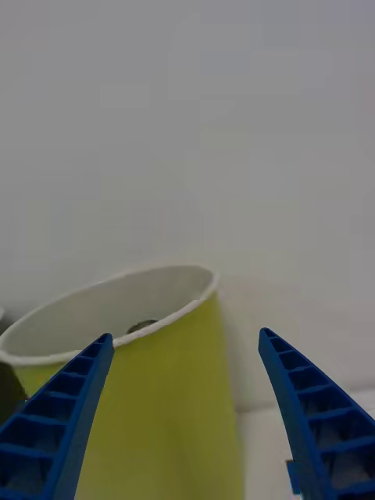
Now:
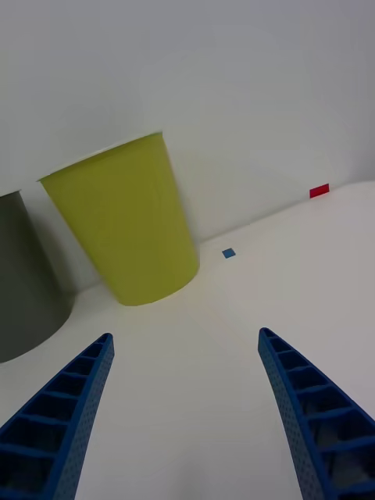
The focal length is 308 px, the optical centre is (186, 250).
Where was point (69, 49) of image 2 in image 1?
[102, 138]
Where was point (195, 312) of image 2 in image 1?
out of view
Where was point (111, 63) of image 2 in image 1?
[159, 160]
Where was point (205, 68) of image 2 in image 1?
[299, 176]
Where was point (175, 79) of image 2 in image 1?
[251, 188]
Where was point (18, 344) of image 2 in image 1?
out of view
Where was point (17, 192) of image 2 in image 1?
out of view
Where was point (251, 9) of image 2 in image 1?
out of view
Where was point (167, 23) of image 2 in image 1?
[250, 110]
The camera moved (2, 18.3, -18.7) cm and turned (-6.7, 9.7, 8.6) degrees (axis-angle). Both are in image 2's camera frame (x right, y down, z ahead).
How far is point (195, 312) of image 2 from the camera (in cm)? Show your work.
In image 1: out of view, so can't triangulate
Depth by eye ≈ 41.2 cm
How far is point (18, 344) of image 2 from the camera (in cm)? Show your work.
In image 1: out of view, so can't triangulate
Depth by eye ≈ 47.0 cm
